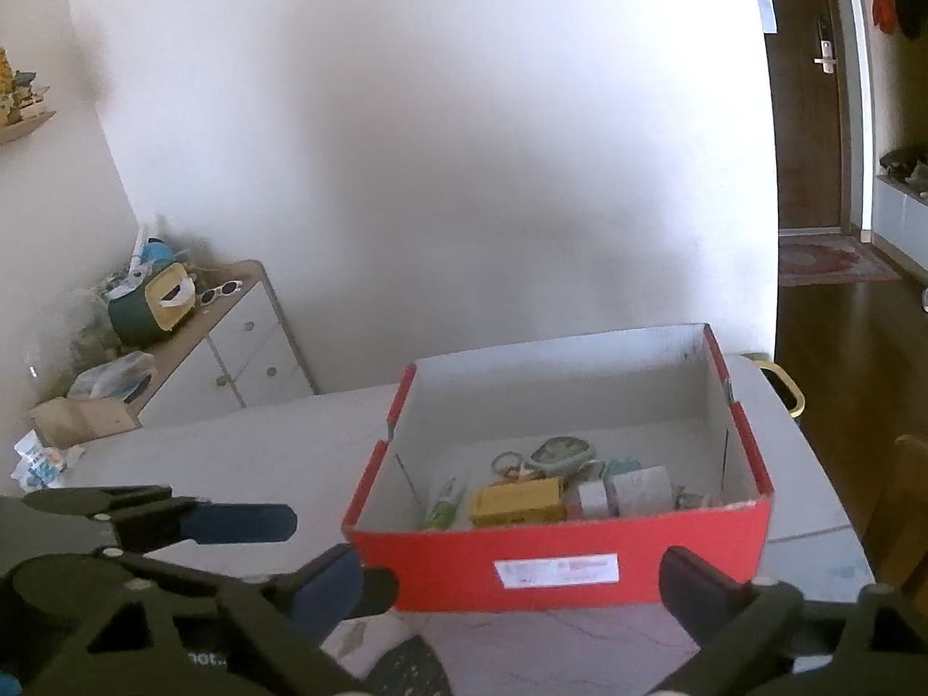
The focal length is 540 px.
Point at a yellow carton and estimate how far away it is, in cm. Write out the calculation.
Position in the image: (517, 502)
Edges: (470, 506), (562, 499)
Size in pixels = √((562 - 470)² + (506 - 499)²) = 92 px
True size ≈ 7.1 cm
Depth = focal length · true size / size in pixels = 540 · 7.1 / 92 = 41.7 cm
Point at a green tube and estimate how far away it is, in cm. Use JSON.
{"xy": [446, 502], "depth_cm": 47.6}
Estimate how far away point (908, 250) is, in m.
2.009
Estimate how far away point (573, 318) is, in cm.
131.2
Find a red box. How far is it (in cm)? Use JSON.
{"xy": [453, 570], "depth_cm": 35.6}
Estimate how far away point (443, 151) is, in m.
1.060
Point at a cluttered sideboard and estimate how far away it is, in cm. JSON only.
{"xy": [237, 348], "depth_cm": 111.8}
